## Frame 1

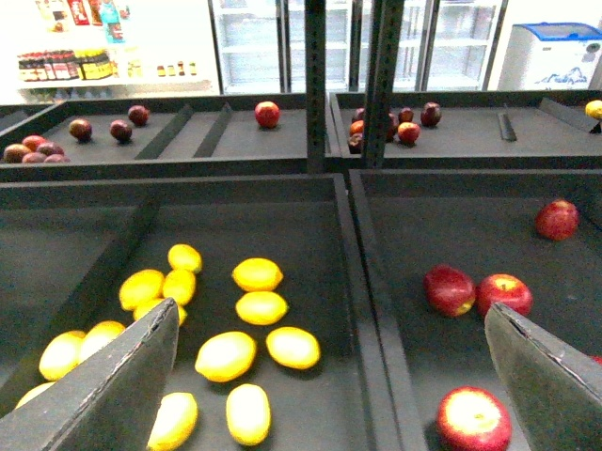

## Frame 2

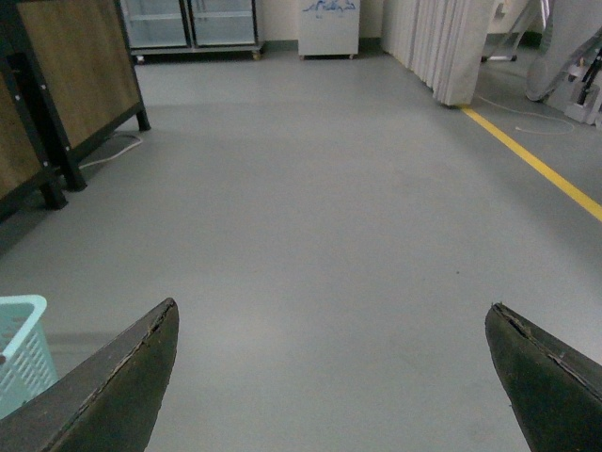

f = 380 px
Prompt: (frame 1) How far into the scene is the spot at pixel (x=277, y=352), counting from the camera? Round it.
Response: About 55 cm.

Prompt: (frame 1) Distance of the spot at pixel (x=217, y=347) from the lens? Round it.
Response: About 53 cm.

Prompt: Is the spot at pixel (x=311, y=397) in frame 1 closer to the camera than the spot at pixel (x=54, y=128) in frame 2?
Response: Yes.

